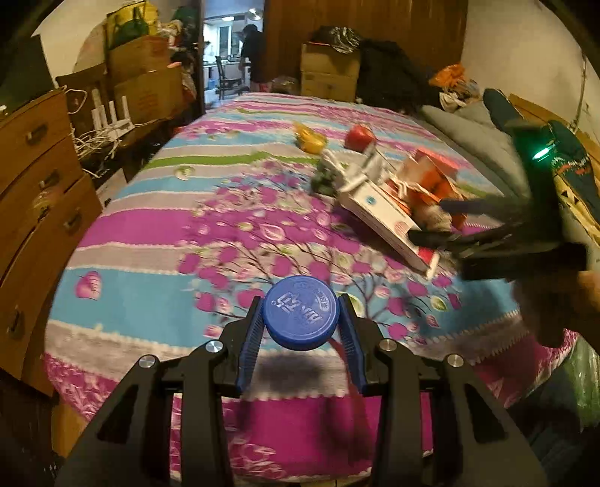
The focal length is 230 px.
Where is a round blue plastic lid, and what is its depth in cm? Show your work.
Location: (300, 308)
Edge pixels: (263, 313), (338, 313)
Span in the image = 338 - 263 = 75 px
Physical span ~ 3.6 cm
Depth = focal length * physical span / span in the image = 230 * 3.6 / 75 = 11.0 cm
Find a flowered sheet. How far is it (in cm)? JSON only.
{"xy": [221, 217], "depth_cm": 26.9}
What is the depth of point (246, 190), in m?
0.319
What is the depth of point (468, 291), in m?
0.211
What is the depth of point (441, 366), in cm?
6.3
